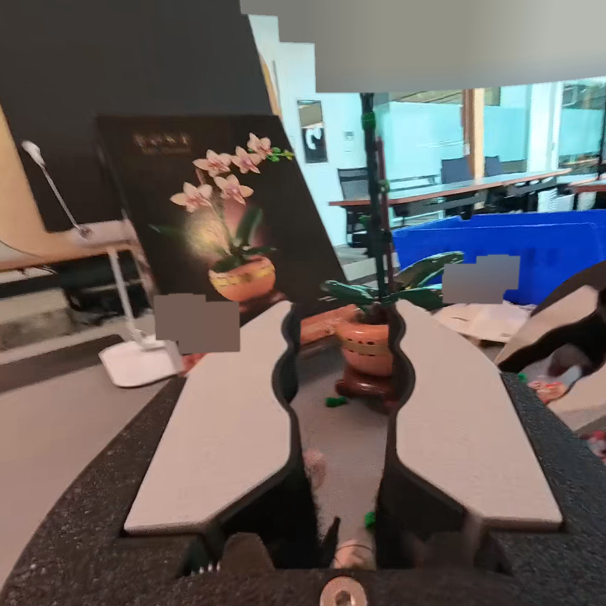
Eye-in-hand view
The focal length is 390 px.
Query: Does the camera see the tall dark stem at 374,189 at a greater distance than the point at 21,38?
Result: nope
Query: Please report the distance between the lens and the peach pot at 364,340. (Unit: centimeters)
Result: 29.0 cm
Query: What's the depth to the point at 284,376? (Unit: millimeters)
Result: 95 mm
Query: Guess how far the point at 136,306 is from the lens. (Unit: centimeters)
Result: 226.5 cm
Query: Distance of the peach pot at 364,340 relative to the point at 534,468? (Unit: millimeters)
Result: 226 mm
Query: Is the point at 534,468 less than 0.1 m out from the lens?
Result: yep
